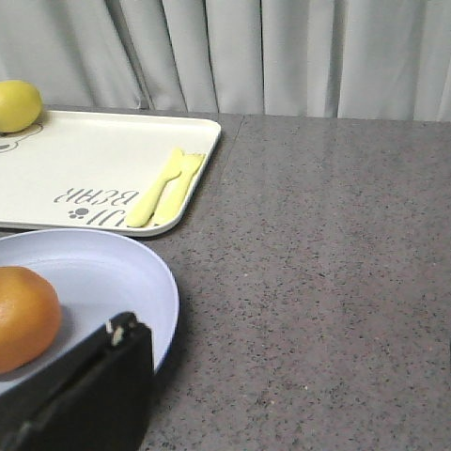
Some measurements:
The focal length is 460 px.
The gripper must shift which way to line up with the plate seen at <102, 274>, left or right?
Left.

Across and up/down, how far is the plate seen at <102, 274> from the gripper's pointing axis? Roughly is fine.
6 inches to the left, 5 inches down.

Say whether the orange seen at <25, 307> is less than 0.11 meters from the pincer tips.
No.

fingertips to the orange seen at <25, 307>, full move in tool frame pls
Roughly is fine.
7 inches to the left, 4 inches down, 7 inches forward.

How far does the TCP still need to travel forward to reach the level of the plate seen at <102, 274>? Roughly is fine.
10 inches.

